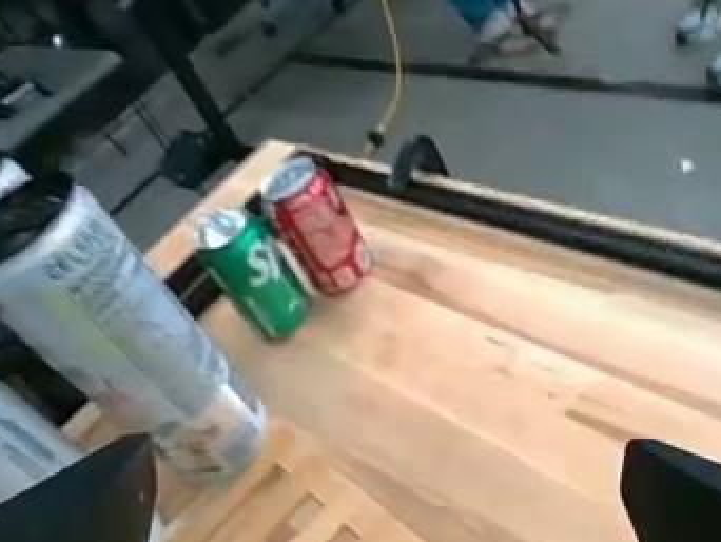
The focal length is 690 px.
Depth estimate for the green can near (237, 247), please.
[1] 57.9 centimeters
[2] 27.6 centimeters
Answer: 1
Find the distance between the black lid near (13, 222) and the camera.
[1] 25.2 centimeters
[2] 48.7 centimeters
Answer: 1
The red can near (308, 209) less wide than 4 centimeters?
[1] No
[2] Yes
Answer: 1
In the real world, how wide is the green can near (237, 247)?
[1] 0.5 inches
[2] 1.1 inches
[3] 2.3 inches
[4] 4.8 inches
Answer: 3
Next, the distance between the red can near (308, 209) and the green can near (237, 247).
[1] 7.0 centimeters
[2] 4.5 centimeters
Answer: 1
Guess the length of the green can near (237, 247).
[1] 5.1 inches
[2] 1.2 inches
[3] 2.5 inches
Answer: 1
